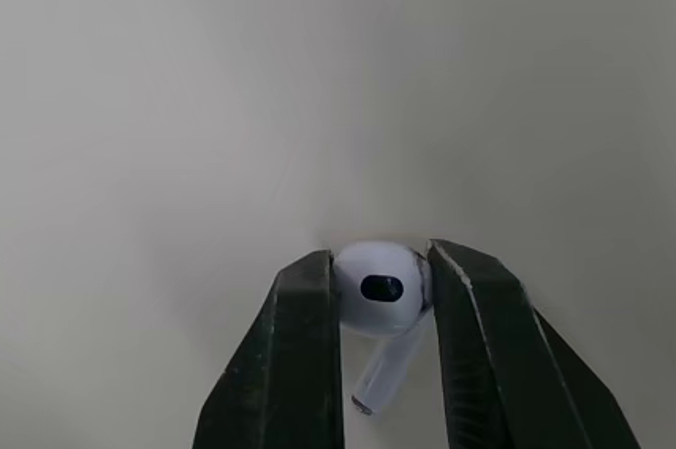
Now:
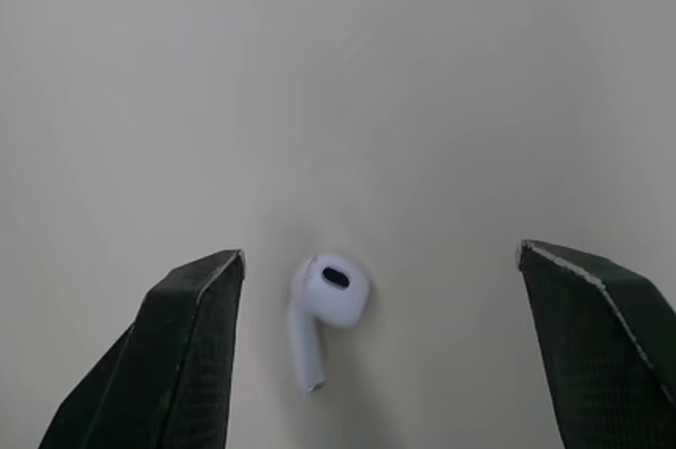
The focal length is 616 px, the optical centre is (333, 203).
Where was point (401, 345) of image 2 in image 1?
[325, 97]
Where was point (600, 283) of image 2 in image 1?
on the gripper
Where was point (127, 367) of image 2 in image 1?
on the gripper
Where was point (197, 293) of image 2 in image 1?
on the gripper
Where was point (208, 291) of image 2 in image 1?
on the gripper
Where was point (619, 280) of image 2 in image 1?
on the gripper
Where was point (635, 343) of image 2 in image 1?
on the gripper
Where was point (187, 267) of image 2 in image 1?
on the gripper
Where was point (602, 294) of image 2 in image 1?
on the gripper
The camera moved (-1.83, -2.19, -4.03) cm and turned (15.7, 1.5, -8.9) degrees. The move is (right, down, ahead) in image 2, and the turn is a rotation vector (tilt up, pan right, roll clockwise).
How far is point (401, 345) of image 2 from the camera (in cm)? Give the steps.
Same point in image 1: (325, 97)
Lens distortion: small
Corrected for the turn = (325, 97) rotated by (-15.7, -1.5, 8.9) degrees = (312, 265)
Parallax in x = 312 − 401 = -89 px
Pixels from centre = 312 − 333 = -21 px
Depth = (focal length × move right − pixels from centre × move ahead) ÷ parallax = (616 × (-1.83) − (-21) × (-4.03)) ÷ (-89) = (-1127.28 − 84.63) ÷ (-89) = -1211.91 ÷ (-89) = 13.6 cm
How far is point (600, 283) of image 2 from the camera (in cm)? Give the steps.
Same point in image 1: it moves with the camera, so can't triangulate
Estimated depth ≈ 7.5 cm
